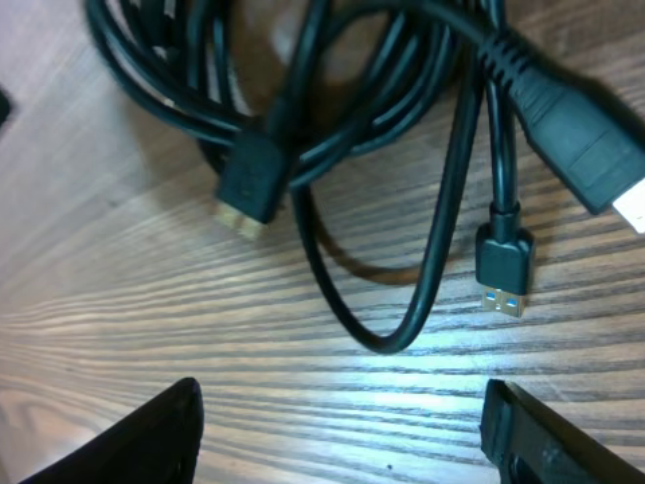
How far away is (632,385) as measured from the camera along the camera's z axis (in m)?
0.115

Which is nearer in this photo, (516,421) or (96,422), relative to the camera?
(516,421)

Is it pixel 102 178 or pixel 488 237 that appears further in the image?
pixel 102 178

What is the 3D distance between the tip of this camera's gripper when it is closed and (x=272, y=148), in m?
0.058

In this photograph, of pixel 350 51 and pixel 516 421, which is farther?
pixel 350 51

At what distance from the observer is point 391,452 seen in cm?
18.2

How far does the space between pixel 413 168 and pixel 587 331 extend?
6.9 cm

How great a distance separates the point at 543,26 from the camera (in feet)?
0.336

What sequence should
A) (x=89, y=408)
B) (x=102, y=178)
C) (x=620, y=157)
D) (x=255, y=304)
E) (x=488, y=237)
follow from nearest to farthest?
(x=620, y=157) < (x=488, y=237) < (x=255, y=304) < (x=102, y=178) < (x=89, y=408)

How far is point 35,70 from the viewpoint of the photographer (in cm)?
26.3

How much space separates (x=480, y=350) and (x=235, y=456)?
0.187 metres

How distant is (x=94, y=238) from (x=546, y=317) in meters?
0.267

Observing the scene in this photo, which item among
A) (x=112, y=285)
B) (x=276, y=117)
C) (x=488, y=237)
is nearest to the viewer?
(x=276, y=117)

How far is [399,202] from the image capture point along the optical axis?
142 millimetres

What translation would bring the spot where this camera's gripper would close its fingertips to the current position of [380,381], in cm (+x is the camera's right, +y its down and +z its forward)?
(1.8, 2.1, 7.8)

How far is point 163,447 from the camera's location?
7.6 centimetres

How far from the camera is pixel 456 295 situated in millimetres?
140

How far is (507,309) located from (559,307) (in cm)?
1.5

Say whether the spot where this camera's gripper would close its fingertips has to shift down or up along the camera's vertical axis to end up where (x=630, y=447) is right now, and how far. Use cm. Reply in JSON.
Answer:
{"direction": "down", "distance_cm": 2.5}

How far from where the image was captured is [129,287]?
27.8cm

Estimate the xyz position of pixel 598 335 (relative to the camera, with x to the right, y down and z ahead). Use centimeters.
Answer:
(7.7, 2.6, 11.6)

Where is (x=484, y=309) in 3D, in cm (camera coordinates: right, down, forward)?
(5.2, 2.2, 13.5)

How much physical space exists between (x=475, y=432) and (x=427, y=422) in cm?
1.9

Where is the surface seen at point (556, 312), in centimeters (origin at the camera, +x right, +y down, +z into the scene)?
(6.8, 2.0, 12.2)

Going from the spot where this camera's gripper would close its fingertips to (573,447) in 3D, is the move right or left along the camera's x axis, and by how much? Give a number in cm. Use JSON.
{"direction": "right", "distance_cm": 3.1}

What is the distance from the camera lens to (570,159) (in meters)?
0.074
